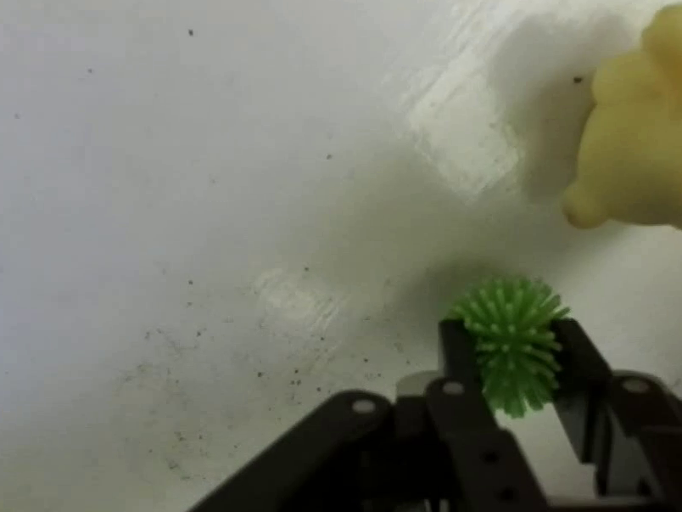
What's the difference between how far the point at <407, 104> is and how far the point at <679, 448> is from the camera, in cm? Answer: By about 7.6 cm.
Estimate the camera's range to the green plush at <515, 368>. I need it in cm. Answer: That's 15.6 cm.
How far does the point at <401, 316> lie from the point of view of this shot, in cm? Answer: Around 19.2 cm.
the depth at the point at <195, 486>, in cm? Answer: Roughly 20.7 cm.
